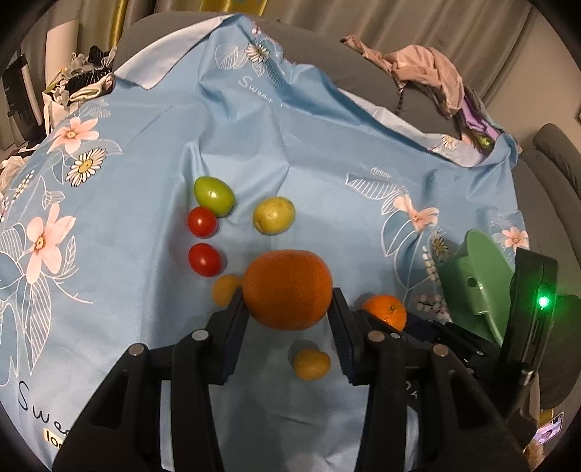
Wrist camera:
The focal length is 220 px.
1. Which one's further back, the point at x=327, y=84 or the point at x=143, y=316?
The point at x=327, y=84.
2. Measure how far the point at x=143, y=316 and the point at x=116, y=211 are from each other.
4.9 inches.
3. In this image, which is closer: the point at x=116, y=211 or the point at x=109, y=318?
The point at x=109, y=318.
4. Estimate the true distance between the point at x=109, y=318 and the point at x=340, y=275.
8.6 inches.
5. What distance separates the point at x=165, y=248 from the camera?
5.8 inches.
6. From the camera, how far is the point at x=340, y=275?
8.7 inches.
